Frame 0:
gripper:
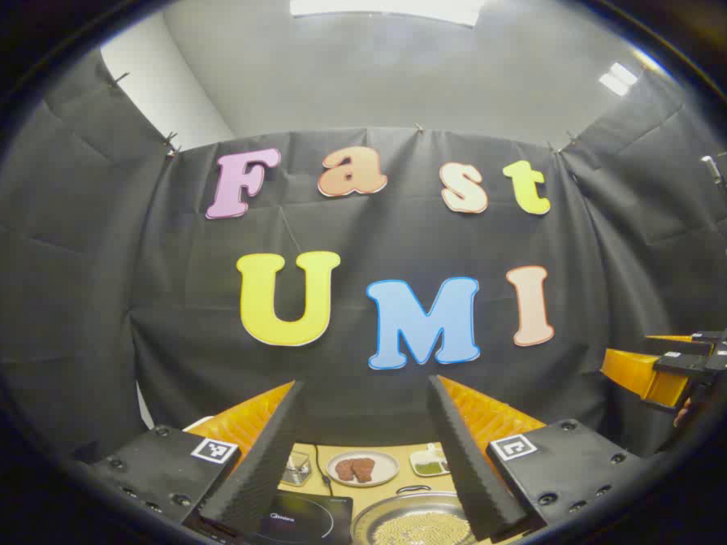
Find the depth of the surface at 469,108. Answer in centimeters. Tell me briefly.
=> Roughly 192.0 cm from the viewpoint.
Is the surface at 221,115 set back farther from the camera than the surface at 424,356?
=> yes
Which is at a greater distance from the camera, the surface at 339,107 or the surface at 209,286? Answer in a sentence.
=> That's the surface at 339,107.
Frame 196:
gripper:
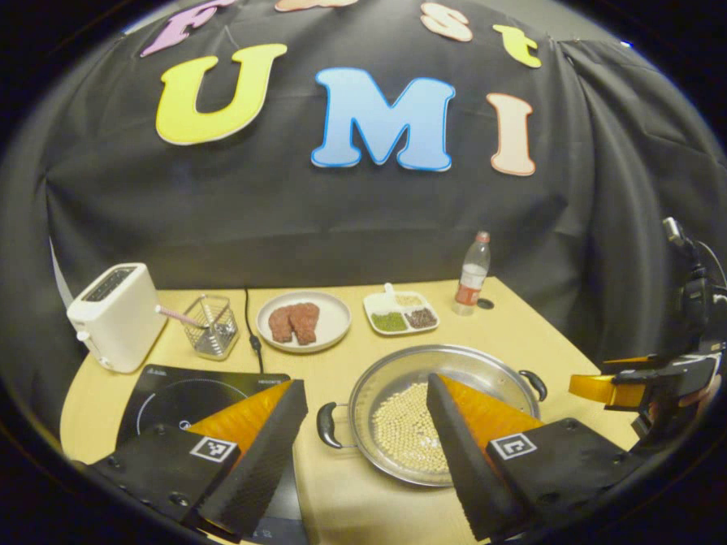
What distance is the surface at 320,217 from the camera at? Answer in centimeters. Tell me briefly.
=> Roughly 66.9 cm.
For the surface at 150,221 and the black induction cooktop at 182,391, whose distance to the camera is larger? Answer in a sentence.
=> The surface at 150,221 is the more distant one.
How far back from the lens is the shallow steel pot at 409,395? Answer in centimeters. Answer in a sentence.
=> I'd say 40.2 cm.
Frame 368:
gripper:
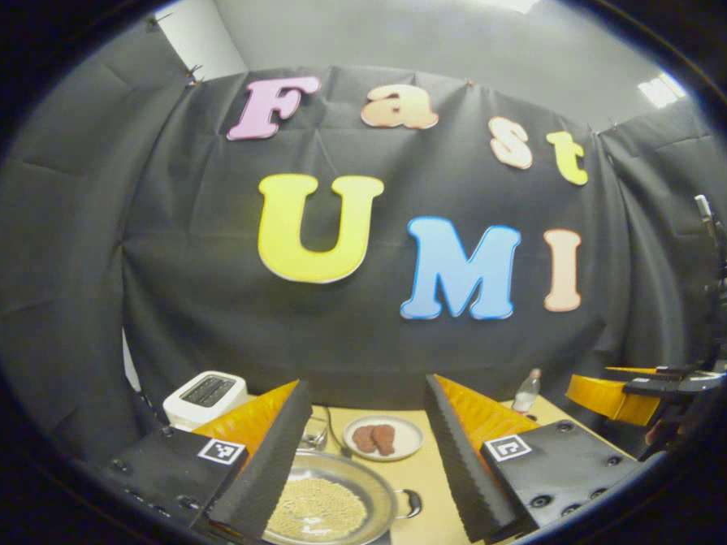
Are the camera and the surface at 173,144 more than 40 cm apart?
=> yes
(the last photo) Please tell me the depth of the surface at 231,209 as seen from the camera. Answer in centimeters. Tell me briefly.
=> Somewhere near 71.5 cm.
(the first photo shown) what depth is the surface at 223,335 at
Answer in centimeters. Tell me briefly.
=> About 80.5 cm from the camera.
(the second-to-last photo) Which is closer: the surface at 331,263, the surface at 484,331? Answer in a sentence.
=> I'd say the surface at 484,331.
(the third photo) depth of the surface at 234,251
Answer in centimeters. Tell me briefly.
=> 71.6 cm.
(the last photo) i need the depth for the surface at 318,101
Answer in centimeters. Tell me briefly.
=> About 73.7 cm from the camera.
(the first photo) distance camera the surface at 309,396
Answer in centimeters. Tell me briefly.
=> Depth: 78.7 cm.
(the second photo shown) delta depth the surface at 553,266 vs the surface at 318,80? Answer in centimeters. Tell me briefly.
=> Looks like 39.7 cm.
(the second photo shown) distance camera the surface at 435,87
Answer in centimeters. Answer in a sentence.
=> It's 53.4 cm away.
